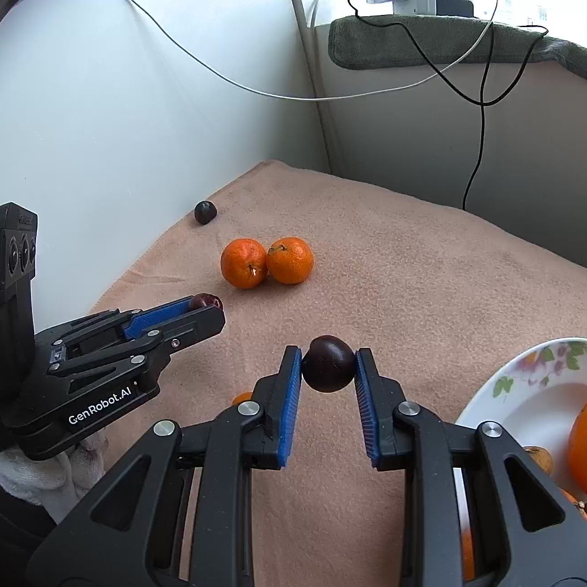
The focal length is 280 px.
- From this view, does the small orange fruit at 291,259 appear narrower than 2 cm?
= No.
- To reach the small orange fruit at 291,259, which way would the peach cloth at 447,296 need to slide across the image, right or left?
= left
- The small dark fruit at 328,361 won't move. To reach it, does the small orange fruit at 291,259 go up or down in the image?
= down
- With the white floral plate at 537,394 as the fixed target, is the small orange fruit at 291,259 moved down or up in the image?
= down
- With the small orange fruit at 291,259 as the destination, does the small dark fruit at 328,361 travel closer to the camera or farther from the camera?
= farther
